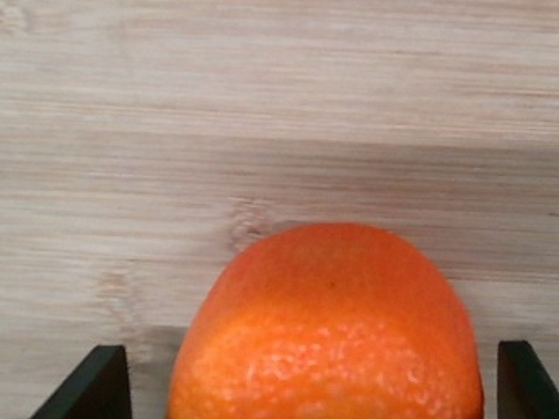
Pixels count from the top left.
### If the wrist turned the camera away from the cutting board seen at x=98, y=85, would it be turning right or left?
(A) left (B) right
(B)

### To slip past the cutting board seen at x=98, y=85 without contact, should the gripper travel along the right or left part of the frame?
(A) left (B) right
(B)

